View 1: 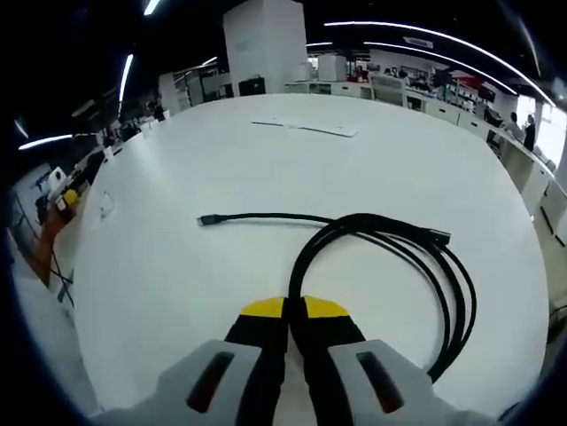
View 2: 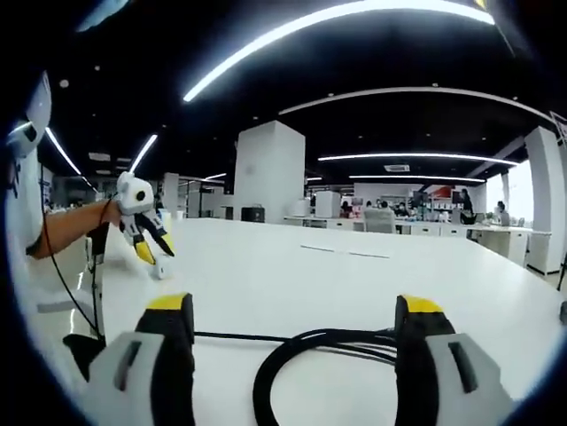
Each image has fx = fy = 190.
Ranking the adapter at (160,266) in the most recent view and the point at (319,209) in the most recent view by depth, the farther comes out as the point at (319,209) in the most recent view.
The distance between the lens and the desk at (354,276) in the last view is 34.3cm.
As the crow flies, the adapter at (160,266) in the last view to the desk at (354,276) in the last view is 36.0cm.
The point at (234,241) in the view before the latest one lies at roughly 17.3cm from the camera.
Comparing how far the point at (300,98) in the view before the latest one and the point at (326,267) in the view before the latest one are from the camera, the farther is the point at (300,98) in the view before the latest one.
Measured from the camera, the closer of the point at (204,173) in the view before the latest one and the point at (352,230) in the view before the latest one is the point at (352,230) in the view before the latest one.
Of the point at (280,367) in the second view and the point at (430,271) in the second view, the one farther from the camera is the point at (430,271) in the second view.
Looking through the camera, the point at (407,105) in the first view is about 131.1cm away.
